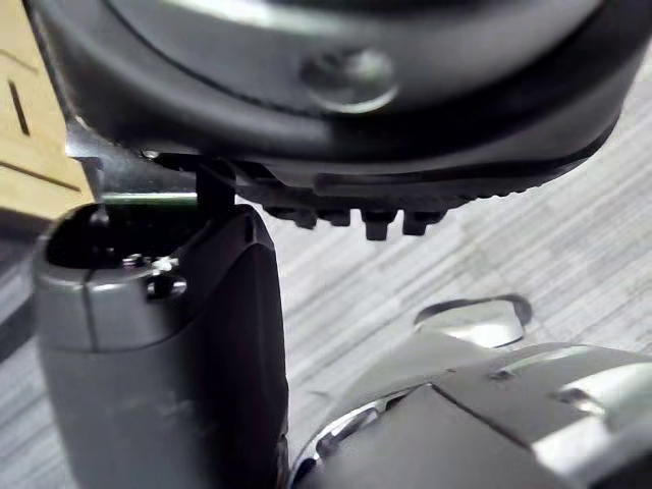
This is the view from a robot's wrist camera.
[request] Would you say the spot at (403, 420) sits under 20 cm away from the camera?
[reply] Yes
[request] Please report the distance between the lens and the spot at (566, 406). [centimetres]
[reply] The image puts the spot at (566, 406) at a depth of 7.5 cm.
[request] Figure out the depth difference between the spot at (595, 225) and the closer spot at (445, 373)
[centimetres]
[reply] Along the optical axis, the spot at (595, 225) is offset behind the spot at (445, 373) by 42.1 cm.
[request] Based on this photo, what's the distance between the spot at (603, 460) and the spot at (445, 373) (centimetres)?
[reply] The spot at (603, 460) and the spot at (445, 373) sit about 4.2 cm from each other.
[request] is the spot at (603, 460) closer than 3 cm to the camera
[reply] No
[request] Camera-to-spot at (14, 306) range (centimetres)?
[reply] The spot at (14, 306) lies at roughly 76.5 cm from the camera.
